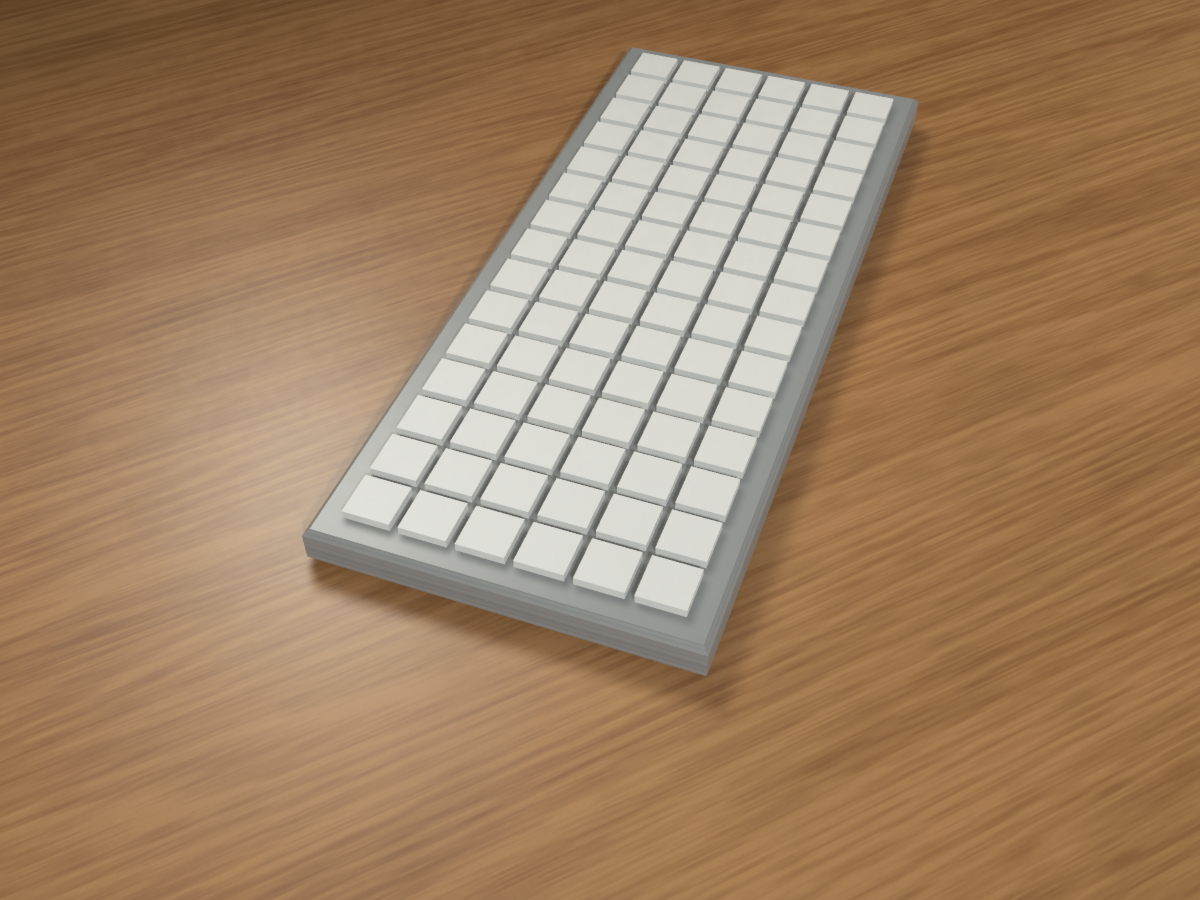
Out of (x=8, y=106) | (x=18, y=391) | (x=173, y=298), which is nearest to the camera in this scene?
(x=18, y=391)

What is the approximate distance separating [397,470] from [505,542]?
0.046 m

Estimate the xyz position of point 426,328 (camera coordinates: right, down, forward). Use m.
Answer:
(-0.064, -0.045, 0.499)

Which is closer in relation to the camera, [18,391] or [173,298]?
[18,391]

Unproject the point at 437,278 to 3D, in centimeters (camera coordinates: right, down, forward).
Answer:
(-6.2, -6.5, 51.9)

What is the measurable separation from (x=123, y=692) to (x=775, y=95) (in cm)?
35.4

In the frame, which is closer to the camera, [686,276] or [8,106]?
[686,276]

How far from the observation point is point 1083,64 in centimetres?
61.8

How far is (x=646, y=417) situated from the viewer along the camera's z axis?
447 millimetres

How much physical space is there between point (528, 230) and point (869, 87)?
193 millimetres

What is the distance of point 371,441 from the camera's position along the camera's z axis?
44.1cm

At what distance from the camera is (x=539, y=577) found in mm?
402

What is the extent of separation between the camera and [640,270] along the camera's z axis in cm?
49.4

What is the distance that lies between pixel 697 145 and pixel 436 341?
5.84 inches

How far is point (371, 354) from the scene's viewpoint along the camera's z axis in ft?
1.607

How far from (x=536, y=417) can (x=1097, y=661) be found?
187 mm

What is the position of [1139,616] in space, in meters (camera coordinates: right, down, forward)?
(0.161, 0.050, 0.407)

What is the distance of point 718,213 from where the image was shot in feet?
1.696

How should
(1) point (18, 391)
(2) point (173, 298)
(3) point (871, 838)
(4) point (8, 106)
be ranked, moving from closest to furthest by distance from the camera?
(3) point (871, 838) < (1) point (18, 391) < (2) point (173, 298) < (4) point (8, 106)

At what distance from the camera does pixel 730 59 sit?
2.048 ft

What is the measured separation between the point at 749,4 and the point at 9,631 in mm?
445

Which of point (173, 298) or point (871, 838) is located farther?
point (173, 298)

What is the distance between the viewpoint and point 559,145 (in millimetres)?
579
